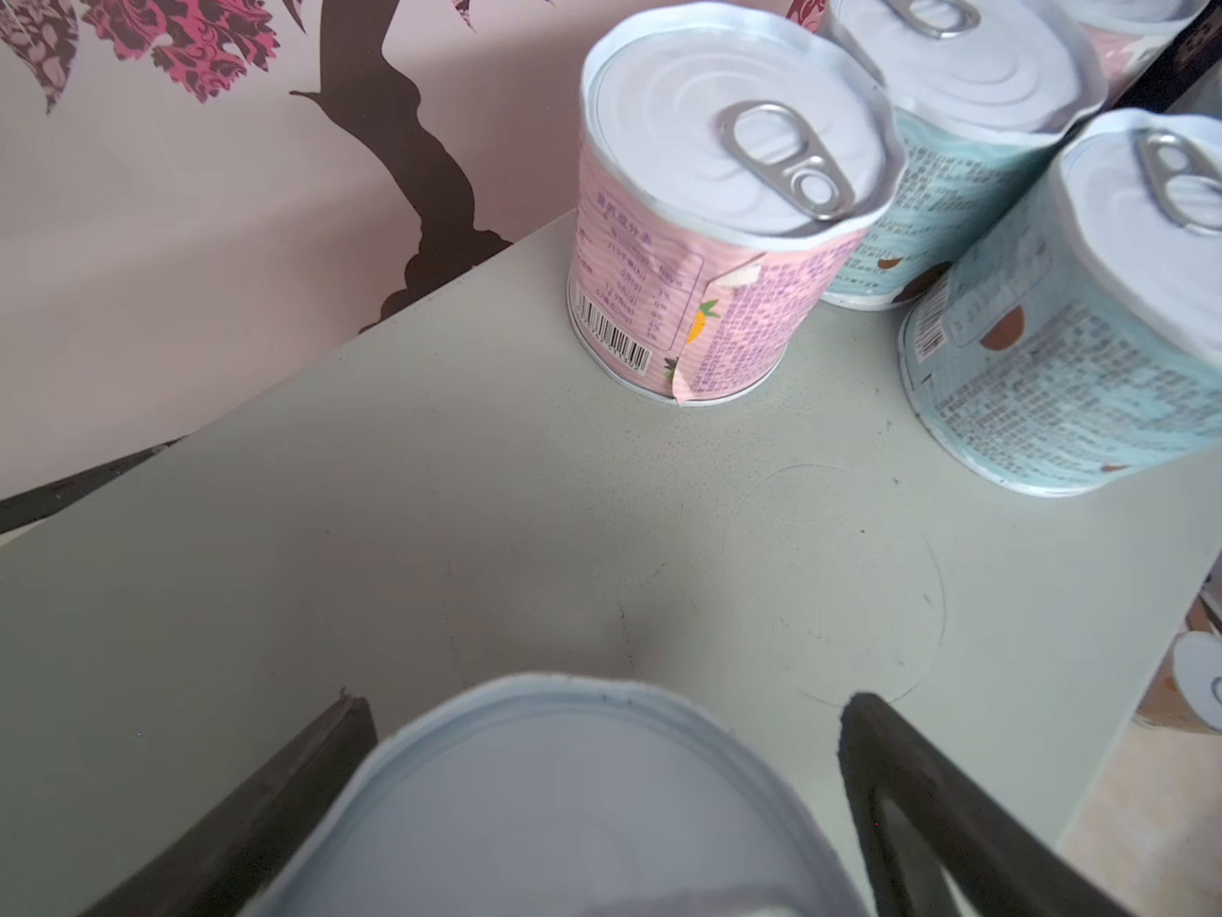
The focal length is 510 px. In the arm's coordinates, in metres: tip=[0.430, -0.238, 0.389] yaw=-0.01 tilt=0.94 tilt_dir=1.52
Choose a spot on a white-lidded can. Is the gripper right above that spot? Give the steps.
White-lidded can: pixel (742, 157)
Going straight down, the gripper lands at: (590, 729)
Offset right in the picture: about 0.030 m
Offset up in the picture: about 0.100 m
Picture right, in the arm's axes = (cos(yaw), sin(yaw)) = (cos(-0.01), sin(-0.01)) = (1.000, -0.010)
Picture up, in the arm's axes = (-sin(yaw), cos(yaw)) = (0.010, 1.000)
Move = offset right * picture right + offset up * picture up = 0.030 * (1.000, -0.010) + 0.100 * (0.010, 1.000) = (0.031, 0.100) m
Target = tip + move = (0.430, -0.238) + (0.031, 0.100) = (0.461, -0.138) m
Length of the move = sqrt(0.031^2 + 0.100^2) = 0.105 m
Lined up (within 0.02 m)? 0.105 >= 0.02, so no
